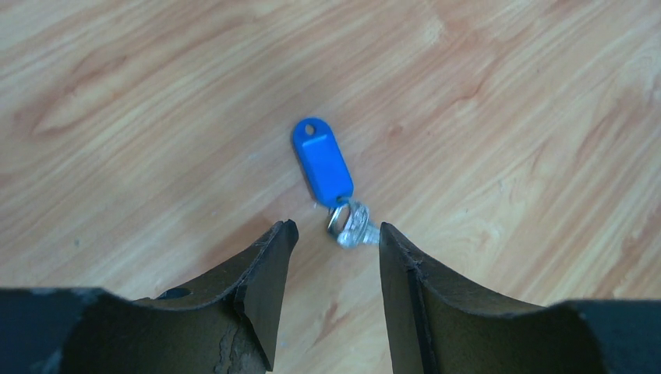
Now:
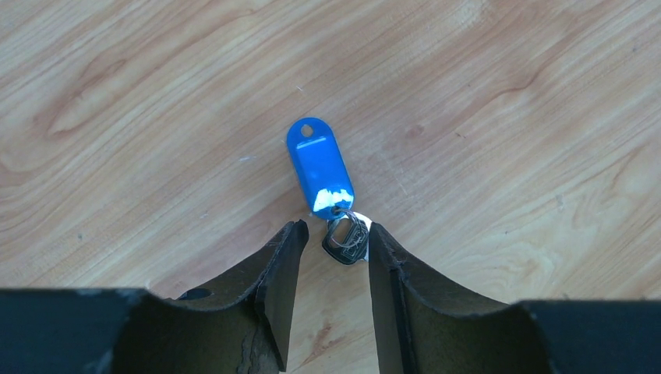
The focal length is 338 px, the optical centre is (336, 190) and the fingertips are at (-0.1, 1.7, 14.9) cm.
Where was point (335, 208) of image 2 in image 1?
[337, 198]
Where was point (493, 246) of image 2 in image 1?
[458, 222]
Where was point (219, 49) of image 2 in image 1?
[224, 52]
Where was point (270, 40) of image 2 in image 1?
[273, 47]
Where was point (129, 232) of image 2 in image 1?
[135, 234]
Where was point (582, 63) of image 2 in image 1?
[508, 79]
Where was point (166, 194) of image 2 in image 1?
[174, 192]
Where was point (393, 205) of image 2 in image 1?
[383, 193]
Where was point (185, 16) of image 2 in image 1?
[189, 18]
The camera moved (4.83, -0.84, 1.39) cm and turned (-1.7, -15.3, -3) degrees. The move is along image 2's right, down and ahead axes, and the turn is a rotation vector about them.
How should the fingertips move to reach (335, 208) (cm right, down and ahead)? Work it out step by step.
In image 1: (337, 198)
Lens distortion: small
With the camera's turn undone = (337, 198) rotated by (1.7, 15.3, 3) degrees = (429, 191)
Parallax in x = 429 − 335 = 94 px
Pixels from centre = 429 − 336 = 93 px
Depth = (focal length × move right − pixels from centre × move ahead) ÷ parallax = (338 × 4.83 − 93 × 1.39) ÷ 94 = (1632.54 − 129.27) ÷ 94 = 1503.27 ÷ 94 = 16.0 cm
Right of the camera = (x − centre x) × depth ÷ focal length = (335 − 336) × 16.0 ÷ 338 = 0.0 cm
Down from the camera = (y − centre y) × depth ÷ focal length = (208 − 190) × 16.0 ÷ 338 = 0.9 cm
Offset = (right, down, depth) − fingertips = (0.0, 0.9, 16.0) − (-0.1, 1.7, 14.9) = (0.1, -0.8, 1.1) cm
If I closed now, would that point be between the fingertips? maybe
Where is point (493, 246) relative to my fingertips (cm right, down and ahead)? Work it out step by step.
In image 1: (458, 222)
Lens distortion: small
With the camera's turn undone = (458, 222) rotated by (1.7, 15.3, 3) degrees = (571, 226)
Parallax in x = 571 − 493 = 78 px
Pixels from centre = 571 − 336 = 235 px
Depth = (focal length × move right − pixels from centre × move ahead) ÷ parallax = (338 × 4.83 − 235 × 1.39) ÷ 78 = (1632.54 − 326.65) ÷ 78 = 1305.89 ÷ 78 = 16.7 cm
Right of the camera = (x − centre x) × depth ÷ focal length = (493 − 336) × 16.7 ÷ 338 = 7.8 cm
Down from the camera = (y − centre y) × depth ÷ focal length = (246 − 190) × 16.7 ÷ 338 = 2.8 cm
Offset = (right, down, depth) − fingertips = (7.8, 2.8, 16.7) − (-0.1, 1.7, 14.9) = (7.9, 1.1, 1.8) cm
If I closed now, would that point be between the fingertips? no
